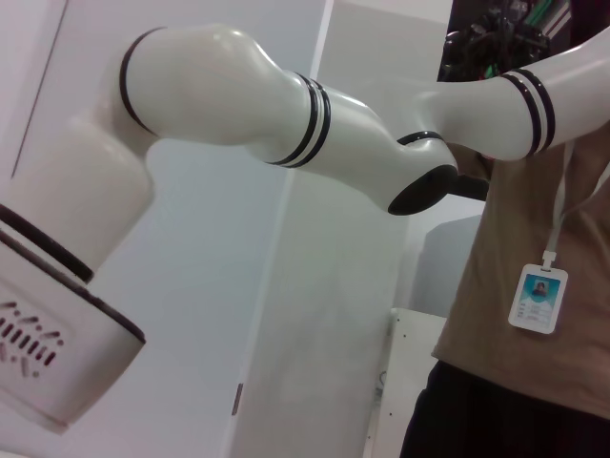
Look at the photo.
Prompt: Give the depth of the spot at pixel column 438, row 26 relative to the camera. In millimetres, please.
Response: Its depth is about 2139 millimetres.

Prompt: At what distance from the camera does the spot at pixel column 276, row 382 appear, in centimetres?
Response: Around 192.8 centimetres.

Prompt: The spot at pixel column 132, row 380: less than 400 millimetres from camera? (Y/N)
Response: N

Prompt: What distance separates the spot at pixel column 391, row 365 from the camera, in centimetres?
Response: About 188.5 centimetres.

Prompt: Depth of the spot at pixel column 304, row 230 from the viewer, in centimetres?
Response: Roughly 200.3 centimetres from the viewpoint.

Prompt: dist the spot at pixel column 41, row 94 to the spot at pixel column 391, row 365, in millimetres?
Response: It's about 1379 millimetres.

